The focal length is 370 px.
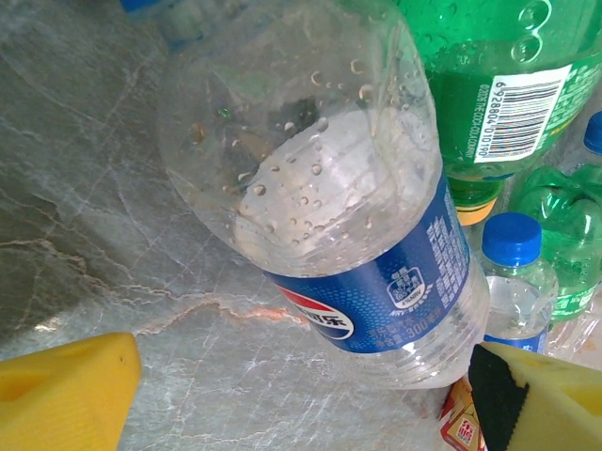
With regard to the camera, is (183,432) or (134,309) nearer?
(134,309)

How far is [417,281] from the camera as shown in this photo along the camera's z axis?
85 millimetres

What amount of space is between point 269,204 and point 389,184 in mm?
23

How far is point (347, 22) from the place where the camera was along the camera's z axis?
0.203 feet

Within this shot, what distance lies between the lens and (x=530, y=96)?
91 millimetres

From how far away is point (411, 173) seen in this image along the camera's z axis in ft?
0.24

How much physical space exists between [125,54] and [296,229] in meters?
0.06

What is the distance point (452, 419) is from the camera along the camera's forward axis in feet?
1.19

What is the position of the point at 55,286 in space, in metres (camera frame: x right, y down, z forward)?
(-0.061, 0.015, 0.093)

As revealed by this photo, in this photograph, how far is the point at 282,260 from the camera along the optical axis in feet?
0.25

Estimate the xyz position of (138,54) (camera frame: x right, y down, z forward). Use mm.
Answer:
(-36, -39, 83)

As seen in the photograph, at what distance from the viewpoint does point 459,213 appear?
16.2cm

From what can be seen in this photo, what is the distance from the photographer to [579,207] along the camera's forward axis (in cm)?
22.3

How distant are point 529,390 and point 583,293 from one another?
0.794 ft

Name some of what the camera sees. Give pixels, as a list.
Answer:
- clear blue-labelled bottle (319, 187)

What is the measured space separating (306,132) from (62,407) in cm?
6.8

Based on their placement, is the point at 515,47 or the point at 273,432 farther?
the point at 273,432
